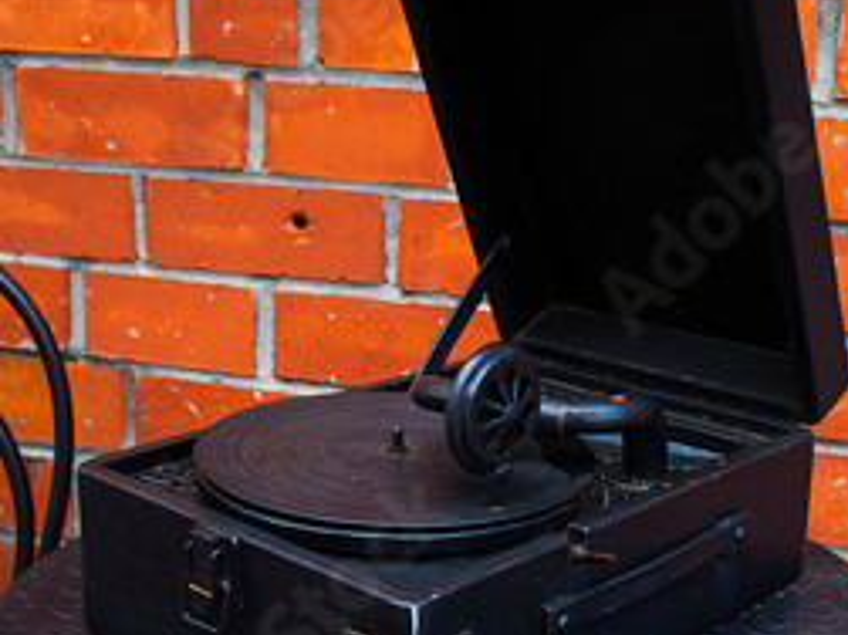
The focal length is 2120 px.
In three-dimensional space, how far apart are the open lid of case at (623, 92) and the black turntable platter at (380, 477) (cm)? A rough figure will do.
approx. 27 centimetres
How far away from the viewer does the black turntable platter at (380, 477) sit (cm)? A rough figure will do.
approx. 109 centimetres
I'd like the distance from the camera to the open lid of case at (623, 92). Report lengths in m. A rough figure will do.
approx. 1.19 metres
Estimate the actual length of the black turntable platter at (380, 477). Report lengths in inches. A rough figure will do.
approx. 8 inches
